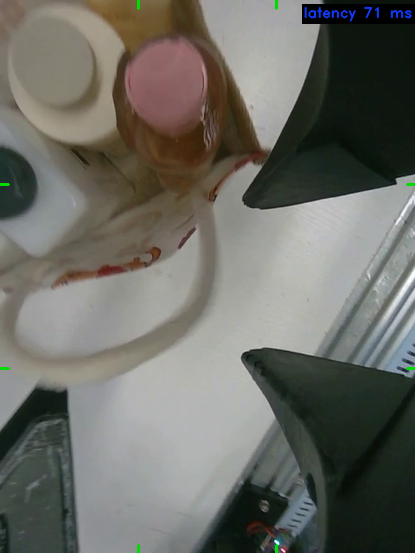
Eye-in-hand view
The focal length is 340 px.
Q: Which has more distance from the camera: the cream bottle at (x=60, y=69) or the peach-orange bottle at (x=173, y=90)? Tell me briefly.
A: The cream bottle, I'd say.
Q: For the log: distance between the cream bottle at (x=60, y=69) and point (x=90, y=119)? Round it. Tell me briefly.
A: About 0.03 meters.
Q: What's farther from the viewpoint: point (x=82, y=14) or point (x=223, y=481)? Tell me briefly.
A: I'd go with point (x=223, y=481).
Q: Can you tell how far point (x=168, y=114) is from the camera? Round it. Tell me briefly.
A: Depth: 0.13 meters.
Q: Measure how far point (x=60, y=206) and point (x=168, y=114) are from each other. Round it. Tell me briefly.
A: Approximately 0.08 meters.
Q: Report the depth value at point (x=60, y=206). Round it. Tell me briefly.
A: About 0.17 meters from the camera.
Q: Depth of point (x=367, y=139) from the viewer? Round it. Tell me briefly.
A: That's 0.08 meters.
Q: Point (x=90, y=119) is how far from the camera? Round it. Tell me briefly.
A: 0.19 meters or so.
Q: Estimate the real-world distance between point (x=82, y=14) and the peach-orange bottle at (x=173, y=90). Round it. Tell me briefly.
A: I get 0.10 meters.
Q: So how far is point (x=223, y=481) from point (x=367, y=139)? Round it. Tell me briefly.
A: roughly 0.47 meters
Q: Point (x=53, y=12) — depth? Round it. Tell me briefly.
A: It's about 0.18 meters away.
